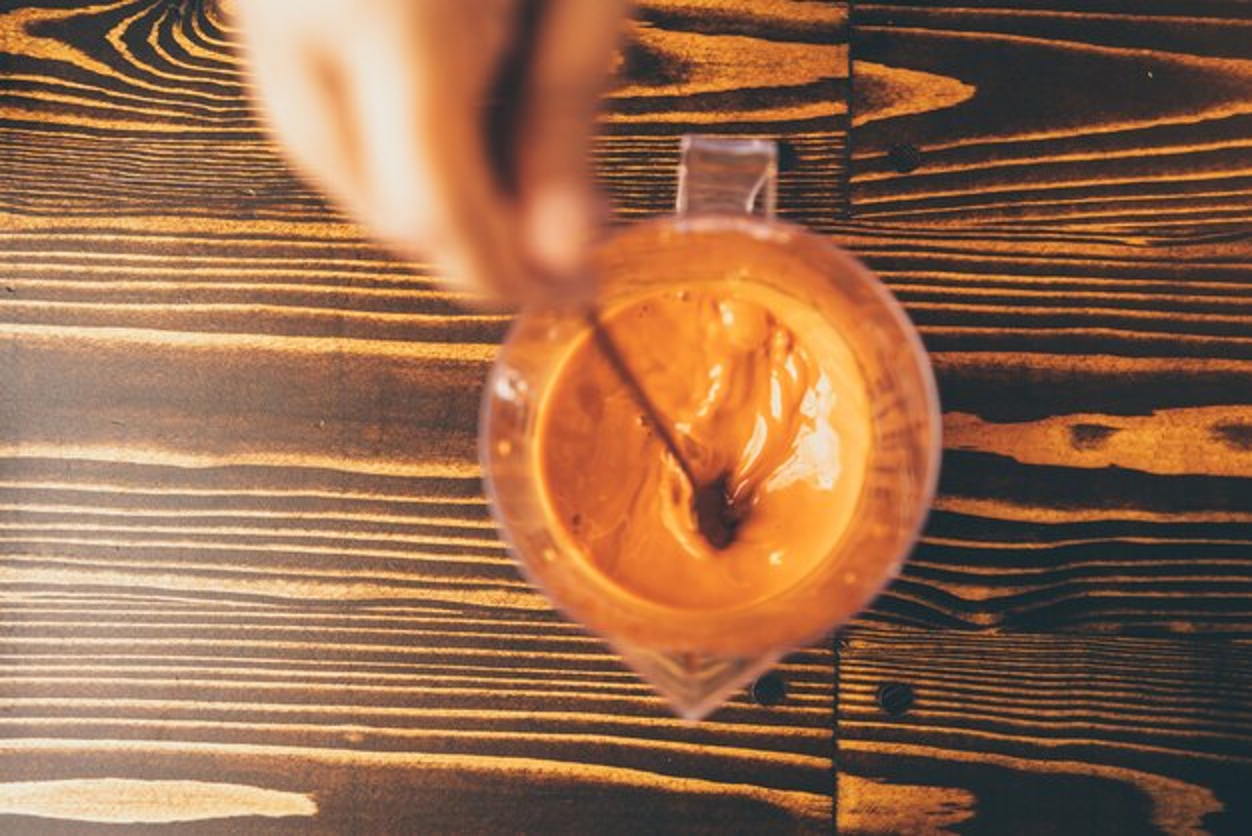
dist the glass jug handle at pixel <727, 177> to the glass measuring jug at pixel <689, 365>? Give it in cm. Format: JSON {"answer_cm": 5.1}
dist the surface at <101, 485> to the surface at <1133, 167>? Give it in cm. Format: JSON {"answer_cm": 30.8}
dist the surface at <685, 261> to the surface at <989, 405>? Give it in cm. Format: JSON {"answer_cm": 9.7}
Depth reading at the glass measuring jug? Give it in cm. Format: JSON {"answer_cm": 36.8}
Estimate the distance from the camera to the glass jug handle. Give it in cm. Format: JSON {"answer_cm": 34.8}
